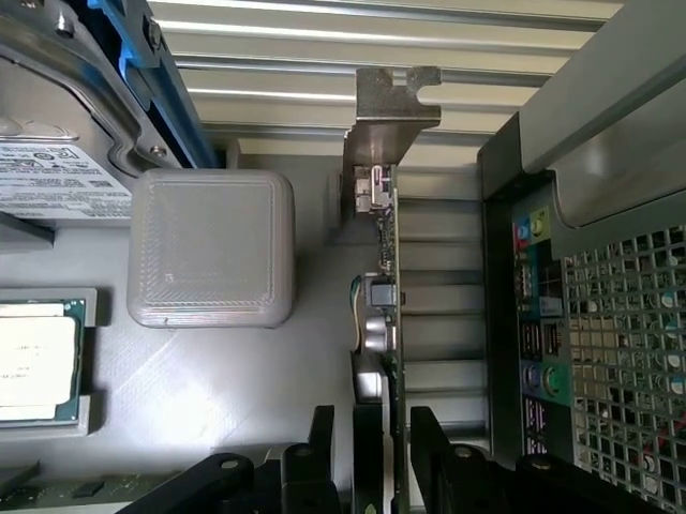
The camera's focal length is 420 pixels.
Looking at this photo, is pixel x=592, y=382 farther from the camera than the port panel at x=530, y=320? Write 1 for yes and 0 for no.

0

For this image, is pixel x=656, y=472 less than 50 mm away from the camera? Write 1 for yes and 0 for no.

0

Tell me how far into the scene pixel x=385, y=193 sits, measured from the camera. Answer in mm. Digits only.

134

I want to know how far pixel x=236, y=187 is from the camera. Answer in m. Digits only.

0.073

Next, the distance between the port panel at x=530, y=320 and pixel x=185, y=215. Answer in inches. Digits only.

6.8

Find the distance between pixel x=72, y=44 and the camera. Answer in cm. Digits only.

8.0

